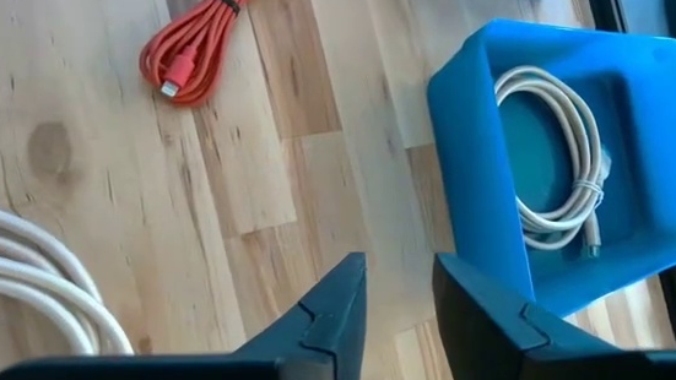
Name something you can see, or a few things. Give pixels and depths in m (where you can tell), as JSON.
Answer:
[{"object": "bundled red cable", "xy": [194, 45]}, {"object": "wooden table", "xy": [274, 162], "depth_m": 0.237}]

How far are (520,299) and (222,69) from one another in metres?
0.208

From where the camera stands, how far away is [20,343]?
179 millimetres

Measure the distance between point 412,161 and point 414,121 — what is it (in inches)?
1.14

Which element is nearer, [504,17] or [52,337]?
[52,337]

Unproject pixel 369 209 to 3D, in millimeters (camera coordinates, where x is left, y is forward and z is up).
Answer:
(-21, 258, -12)

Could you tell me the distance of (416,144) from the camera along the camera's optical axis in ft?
0.921

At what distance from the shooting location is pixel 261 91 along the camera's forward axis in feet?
0.788

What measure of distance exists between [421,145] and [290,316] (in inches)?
9.04

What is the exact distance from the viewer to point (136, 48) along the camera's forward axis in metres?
0.216

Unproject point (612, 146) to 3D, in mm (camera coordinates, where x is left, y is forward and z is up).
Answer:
(-270, 371, 43)

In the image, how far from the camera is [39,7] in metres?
0.202

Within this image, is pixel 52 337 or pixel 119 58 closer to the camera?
pixel 52 337

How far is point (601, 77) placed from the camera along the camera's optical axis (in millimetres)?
365

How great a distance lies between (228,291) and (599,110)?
37.1 cm

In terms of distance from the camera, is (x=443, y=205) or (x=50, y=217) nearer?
(x=50, y=217)

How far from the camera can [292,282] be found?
230 millimetres

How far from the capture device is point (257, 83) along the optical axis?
9.43 inches
